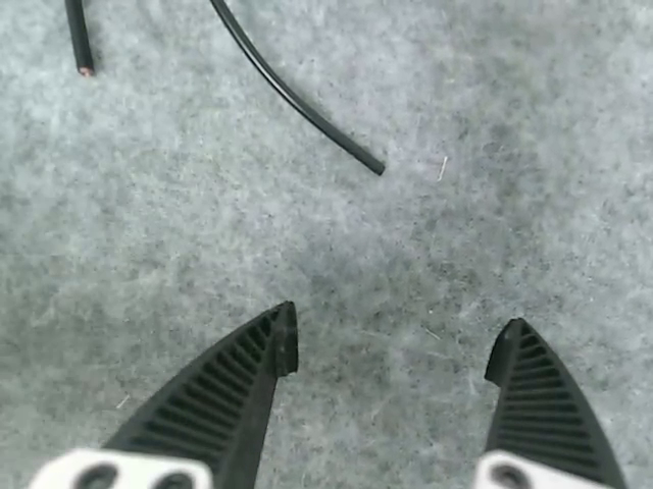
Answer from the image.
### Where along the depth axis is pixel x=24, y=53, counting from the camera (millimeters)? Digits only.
130

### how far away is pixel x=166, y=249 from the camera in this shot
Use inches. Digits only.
5.2

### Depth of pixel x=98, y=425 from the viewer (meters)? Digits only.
0.130

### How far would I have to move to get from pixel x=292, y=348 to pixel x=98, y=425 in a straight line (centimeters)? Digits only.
6.3

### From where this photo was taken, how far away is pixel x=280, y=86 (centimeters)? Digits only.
13.4

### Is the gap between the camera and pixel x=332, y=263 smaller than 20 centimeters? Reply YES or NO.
YES

